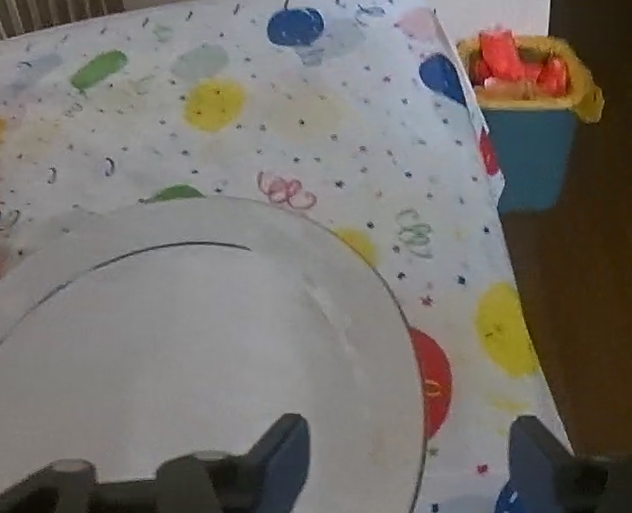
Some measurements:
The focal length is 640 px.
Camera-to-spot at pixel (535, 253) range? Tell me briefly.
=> Around 1.193 metres.
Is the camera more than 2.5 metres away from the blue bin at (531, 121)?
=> no
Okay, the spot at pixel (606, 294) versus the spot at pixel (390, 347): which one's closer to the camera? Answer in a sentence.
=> The spot at pixel (390, 347) is closest.
